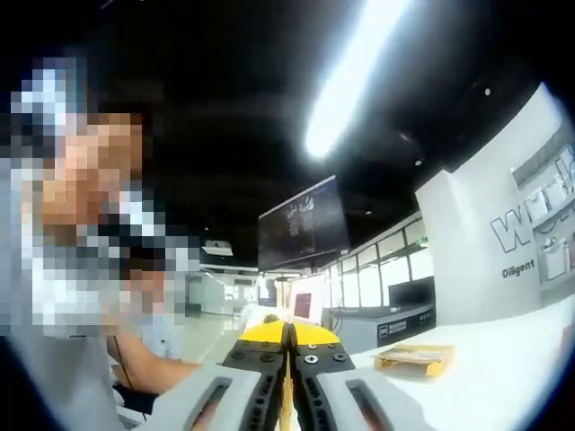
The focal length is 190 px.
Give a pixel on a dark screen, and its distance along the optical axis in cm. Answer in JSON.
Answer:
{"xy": [304, 224], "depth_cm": 88.2}

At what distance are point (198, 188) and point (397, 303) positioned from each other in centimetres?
434.5

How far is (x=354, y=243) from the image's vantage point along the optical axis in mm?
4947

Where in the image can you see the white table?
(503, 358)

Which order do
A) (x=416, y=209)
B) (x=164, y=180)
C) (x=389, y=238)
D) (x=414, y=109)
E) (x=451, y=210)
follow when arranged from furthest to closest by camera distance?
(x=389, y=238)
(x=416, y=209)
(x=164, y=180)
(x=451, y=210)
(x=414, y=109)

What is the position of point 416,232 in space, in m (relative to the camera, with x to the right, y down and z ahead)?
(2.598, -0.035, 3.274)

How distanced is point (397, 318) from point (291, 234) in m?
2.011

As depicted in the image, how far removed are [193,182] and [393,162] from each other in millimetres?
3061

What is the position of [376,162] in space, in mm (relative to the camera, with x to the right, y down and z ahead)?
(1226, -1010, 2335)

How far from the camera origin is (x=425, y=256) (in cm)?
297.3

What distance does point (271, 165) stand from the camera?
248.3cm

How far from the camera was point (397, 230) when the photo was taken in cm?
383.1

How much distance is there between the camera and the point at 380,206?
10.580ft

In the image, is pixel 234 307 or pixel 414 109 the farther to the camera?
pixel 234 307

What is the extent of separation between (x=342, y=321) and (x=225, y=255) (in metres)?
3.630

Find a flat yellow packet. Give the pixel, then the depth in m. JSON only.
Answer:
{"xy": [413, 358], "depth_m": 0.352}

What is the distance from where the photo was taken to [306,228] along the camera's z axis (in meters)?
0.863

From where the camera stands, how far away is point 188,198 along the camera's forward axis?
9.860ft

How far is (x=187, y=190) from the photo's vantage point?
2824mm
